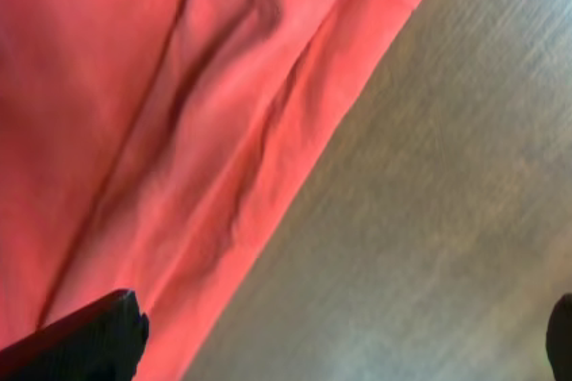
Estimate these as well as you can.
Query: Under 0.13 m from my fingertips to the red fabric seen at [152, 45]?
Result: No.
